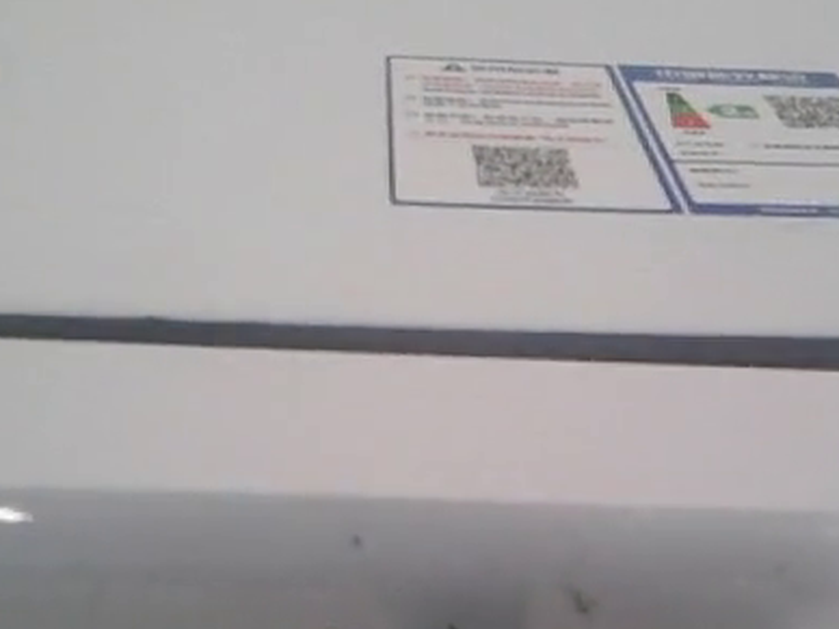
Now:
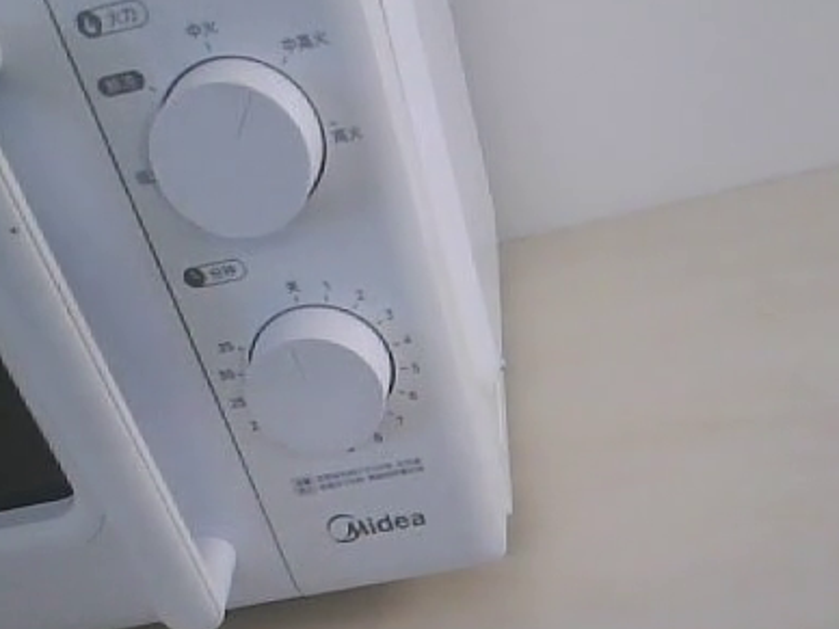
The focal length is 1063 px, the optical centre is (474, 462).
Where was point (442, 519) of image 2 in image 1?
out of view
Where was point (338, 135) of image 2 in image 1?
out of view
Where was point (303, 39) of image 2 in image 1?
out of view
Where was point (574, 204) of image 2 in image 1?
hidden
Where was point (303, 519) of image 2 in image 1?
out of view
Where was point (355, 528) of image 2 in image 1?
out of view
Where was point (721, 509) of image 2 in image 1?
out of view
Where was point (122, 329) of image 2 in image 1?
out of view
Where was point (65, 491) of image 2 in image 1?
out of view
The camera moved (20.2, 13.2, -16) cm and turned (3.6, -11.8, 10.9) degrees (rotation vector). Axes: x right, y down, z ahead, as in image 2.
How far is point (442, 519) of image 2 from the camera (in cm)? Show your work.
In image 1: out of view, so can't triangulate
Estimated depth ≈ 38.5 cm
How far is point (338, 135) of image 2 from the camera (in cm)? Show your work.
In image 1: out of view, so can't triangulate
Estimated depth ≈ 30.0 cm
